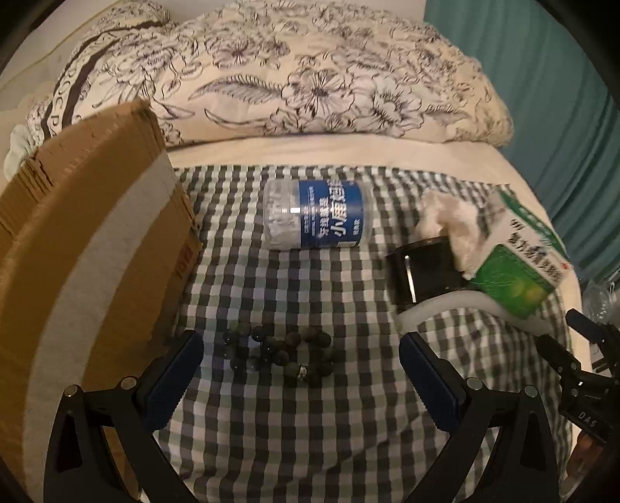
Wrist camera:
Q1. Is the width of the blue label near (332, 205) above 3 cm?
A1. yes

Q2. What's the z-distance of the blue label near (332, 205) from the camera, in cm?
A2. 18.1

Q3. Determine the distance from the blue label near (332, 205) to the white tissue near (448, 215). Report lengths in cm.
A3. 9.4

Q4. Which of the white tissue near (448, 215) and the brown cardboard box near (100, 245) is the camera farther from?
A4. white tissue

